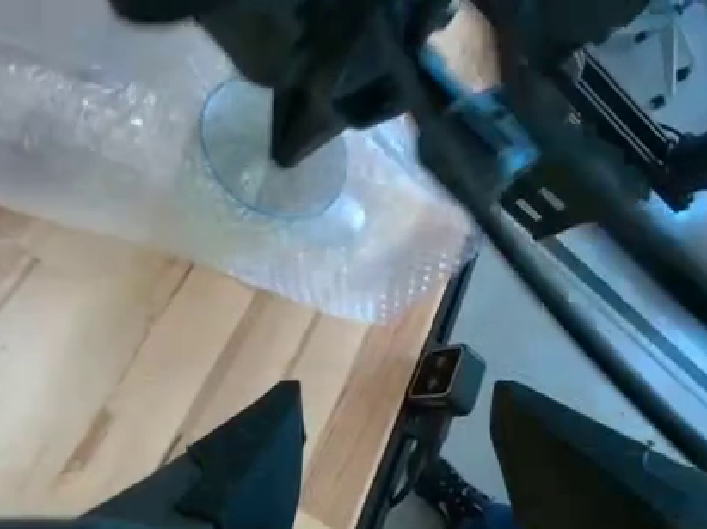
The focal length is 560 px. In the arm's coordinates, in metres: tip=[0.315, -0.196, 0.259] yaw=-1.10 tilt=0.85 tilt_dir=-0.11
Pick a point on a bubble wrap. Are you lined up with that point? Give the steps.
Bubble wrap: pixel (23, 103)
Going straight down, the gripper lands at: (133, 471)
Gap right in the picture ~ -0.092 m
Gap up in the picture ~ 0.213 m
Picture right, in the arm's axes = (cos(yaw), sin(yaw)) = (cos(-1.10), sin(-1.10)) = (0.454, -0.891)
Picture up, in the arm's axes = (-sin(yaw), cos(yaw)) = (0.891, 0.454)
Move = gap right * picture right + gap up * picture up = -0.092 * (0.454, -0.891) + 0.213 * (0.891, 0.454) = (0.148, 0.179) m
Goal = tip + move = (0.315, -0.196) + (0.148, 0.179) = (0.463, -0.017) m
Length of the move = sqrt(0.148**2 + 0.179**2) = 0.232 m
Lined up (within 0.02 m)? 0.232 >= 0.02, so no
